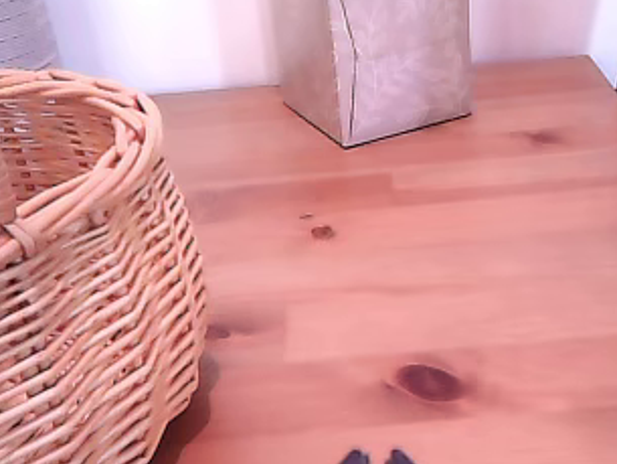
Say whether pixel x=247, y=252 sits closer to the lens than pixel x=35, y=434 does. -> No
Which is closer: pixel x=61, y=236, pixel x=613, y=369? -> pixel x=61, y=236
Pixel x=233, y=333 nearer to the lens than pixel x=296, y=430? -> No
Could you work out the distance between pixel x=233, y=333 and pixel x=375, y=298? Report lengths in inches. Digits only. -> 2.7
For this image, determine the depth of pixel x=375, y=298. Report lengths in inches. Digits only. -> 16.7
